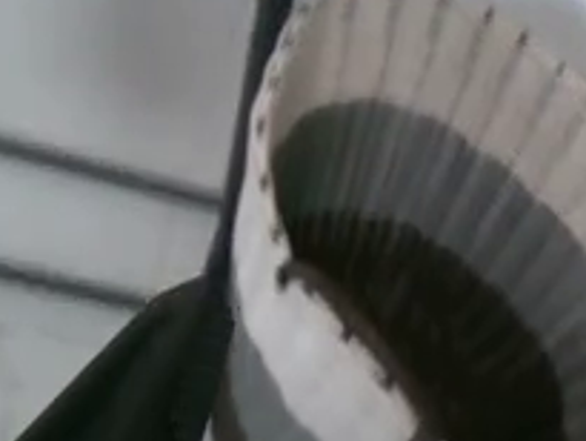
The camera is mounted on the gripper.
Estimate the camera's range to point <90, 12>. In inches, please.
Somewhere near 46.4 in.

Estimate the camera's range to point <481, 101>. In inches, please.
Somewhere near 31.5 in.

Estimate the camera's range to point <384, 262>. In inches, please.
Somewhere near 38.9 in.

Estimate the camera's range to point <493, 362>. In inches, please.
Somewhere near 37.3 in.

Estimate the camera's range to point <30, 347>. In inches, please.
Somewhere near 39.3 in.

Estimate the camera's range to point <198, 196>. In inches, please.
Somewhere near 43.3 in.

